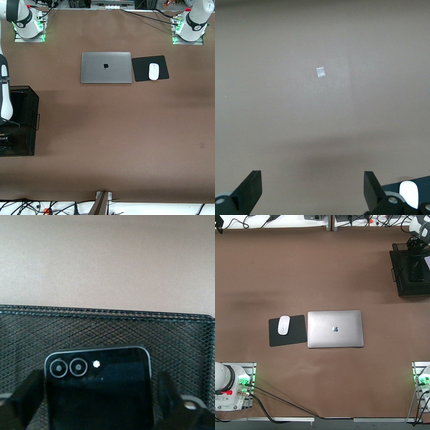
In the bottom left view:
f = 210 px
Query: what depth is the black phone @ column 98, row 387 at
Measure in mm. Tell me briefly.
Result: Estimated at 139 millimetres.
